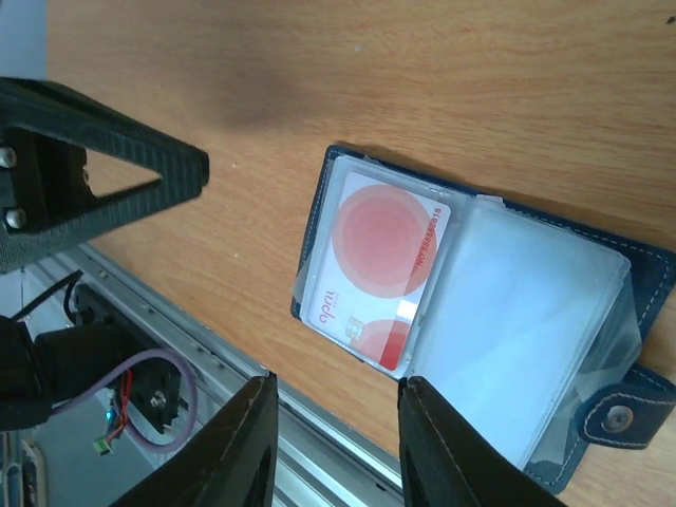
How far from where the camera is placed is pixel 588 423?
0.121 meters

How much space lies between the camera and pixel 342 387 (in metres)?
0.237

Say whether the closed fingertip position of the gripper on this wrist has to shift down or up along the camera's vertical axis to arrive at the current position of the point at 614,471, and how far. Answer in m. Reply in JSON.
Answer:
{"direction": "down", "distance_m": 0.050}

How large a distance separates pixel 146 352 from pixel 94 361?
48 millimetres

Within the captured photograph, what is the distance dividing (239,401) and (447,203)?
0.418ft

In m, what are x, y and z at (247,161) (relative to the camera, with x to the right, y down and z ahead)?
(-0.057, -0.058, 0.270)

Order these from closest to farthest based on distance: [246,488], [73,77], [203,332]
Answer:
[246,488]
[203,332]
[73,77]

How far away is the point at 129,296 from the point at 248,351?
0.599ft

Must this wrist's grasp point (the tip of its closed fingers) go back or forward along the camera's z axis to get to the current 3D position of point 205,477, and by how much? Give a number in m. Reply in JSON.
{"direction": "back", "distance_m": 0.040}

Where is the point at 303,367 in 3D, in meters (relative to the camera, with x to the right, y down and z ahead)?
(-0.019, 0.072, 0.256)

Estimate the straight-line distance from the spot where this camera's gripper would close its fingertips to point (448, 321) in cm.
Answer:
9.7

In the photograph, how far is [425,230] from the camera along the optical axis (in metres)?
0.181

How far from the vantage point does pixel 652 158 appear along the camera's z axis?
5.49 inches

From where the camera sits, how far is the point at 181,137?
31.6 cm

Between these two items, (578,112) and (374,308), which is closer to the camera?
(578,112)

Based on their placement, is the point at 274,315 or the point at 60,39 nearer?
the point at 274,315

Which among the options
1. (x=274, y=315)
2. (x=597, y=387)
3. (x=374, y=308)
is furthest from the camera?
(x=274, y=315)

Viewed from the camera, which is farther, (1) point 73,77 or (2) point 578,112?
(1) point 73,77

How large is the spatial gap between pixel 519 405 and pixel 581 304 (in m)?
0.047

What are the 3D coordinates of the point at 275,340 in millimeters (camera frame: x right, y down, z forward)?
(-39, 59, 270)

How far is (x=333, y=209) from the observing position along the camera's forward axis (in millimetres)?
211

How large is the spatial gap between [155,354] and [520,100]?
32.2 cm

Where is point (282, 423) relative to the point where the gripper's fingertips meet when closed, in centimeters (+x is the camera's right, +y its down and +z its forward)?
(-3.6, 8.3, 18.5)

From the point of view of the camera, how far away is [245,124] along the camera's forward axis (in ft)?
0.880

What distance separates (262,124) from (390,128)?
0.093 m

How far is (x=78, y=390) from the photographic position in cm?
34.5

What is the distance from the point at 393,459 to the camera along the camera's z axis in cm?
23.4
